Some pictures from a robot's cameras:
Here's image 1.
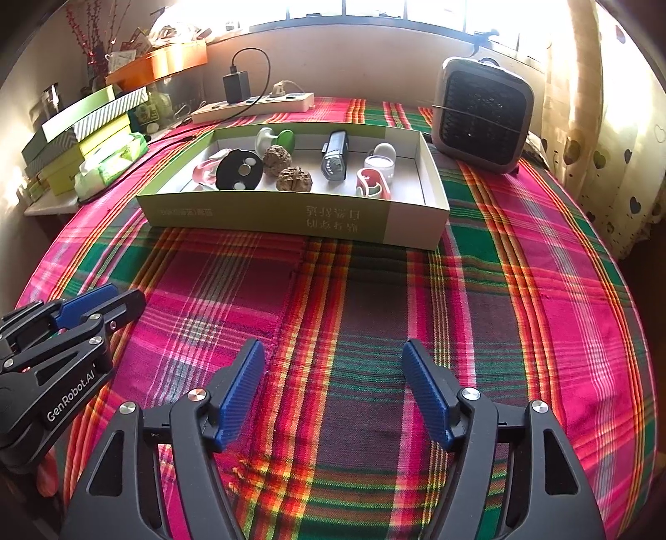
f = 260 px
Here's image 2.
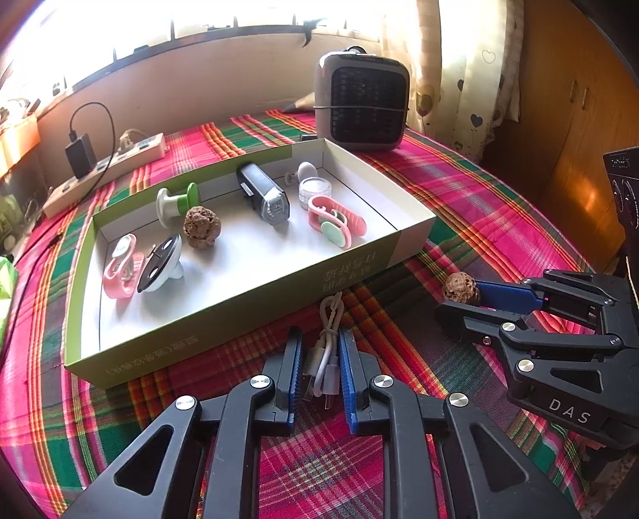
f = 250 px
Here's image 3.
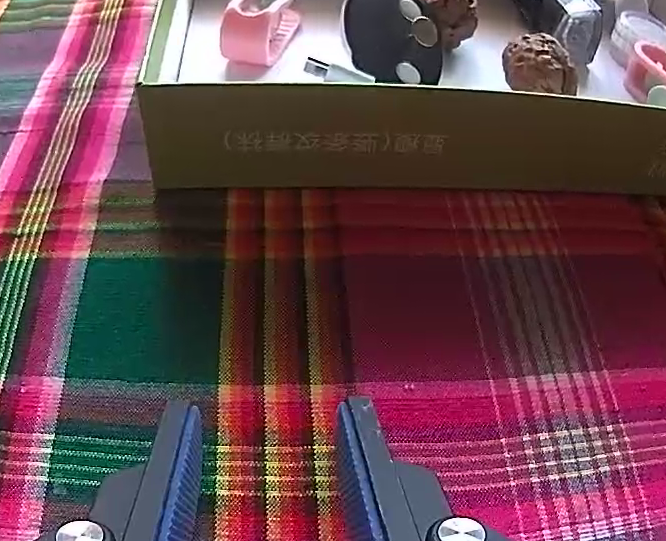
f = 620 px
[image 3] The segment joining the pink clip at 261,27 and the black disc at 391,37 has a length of 4 centimetres.
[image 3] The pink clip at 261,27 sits 20 centimetres from the camera.
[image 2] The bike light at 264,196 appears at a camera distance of 17 centimetres.
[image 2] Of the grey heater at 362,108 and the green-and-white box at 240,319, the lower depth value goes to the green-and-white box.
